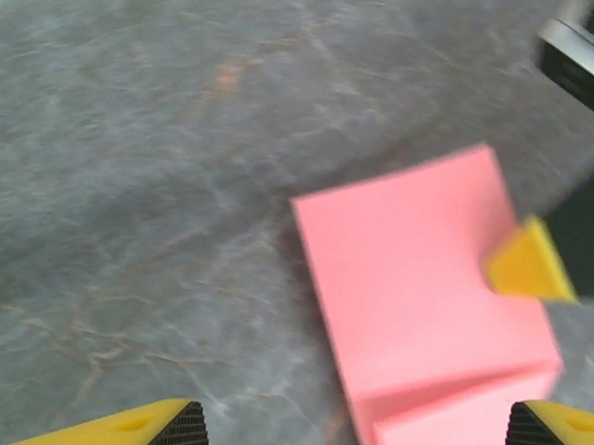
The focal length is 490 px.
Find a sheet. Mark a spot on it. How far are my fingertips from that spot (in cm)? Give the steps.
Where the fingertips would meet: pixel (356, 422), depth ≈ 9.4 cm
Sheet: pixel (418, 279), depth ≈ 22.0 cm
Forward = object depth − fingertip depth = 22.0 − 9.4 = 12.6 cm
Right of the fingertips ≈ 3.0 cm
Down from the fingertips ≈ -1.8 cm
Distance = √(forward² + right² + down²) = √(12.6² + 3.0² + (-1.8)²) = 13.1 cm
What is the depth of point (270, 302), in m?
0.228
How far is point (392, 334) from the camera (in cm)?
21.8
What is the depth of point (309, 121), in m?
0.267
